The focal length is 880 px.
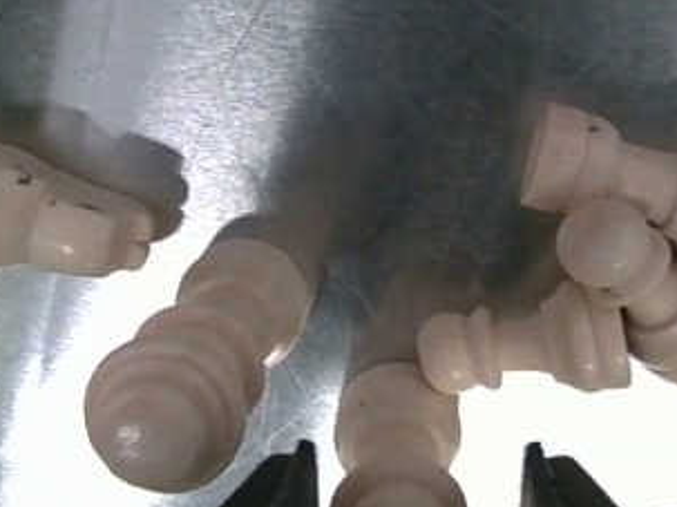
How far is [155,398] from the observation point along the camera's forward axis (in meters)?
0.088

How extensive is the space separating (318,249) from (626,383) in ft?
0.152

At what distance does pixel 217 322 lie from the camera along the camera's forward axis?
3.98 inches

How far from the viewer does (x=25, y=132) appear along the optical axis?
5.05 inches

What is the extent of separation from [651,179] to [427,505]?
0.049 metres

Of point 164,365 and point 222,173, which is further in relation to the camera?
point 222,173

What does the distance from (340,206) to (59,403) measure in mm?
53

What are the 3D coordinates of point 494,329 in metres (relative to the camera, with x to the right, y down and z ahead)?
(0.022, 0.011, 0.123)

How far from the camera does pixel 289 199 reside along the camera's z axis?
0.126 meters

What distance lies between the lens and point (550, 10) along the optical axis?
11.6 centimetres

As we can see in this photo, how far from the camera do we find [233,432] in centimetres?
9.3

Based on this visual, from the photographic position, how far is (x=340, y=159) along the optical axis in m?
0.124

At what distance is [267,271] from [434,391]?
2.9cm

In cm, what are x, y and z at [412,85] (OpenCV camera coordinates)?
(1.0, -2.3, 12.1)

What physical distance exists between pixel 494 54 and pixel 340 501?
6.2 cm

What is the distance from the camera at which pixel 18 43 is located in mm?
125

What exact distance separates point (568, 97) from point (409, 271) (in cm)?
3.3

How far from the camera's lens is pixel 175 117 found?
0.125 m

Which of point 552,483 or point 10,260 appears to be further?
point 10,260

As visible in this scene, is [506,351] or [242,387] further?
[506,351]

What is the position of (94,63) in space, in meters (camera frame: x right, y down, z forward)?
(-0.034, -0.027, 0.125)
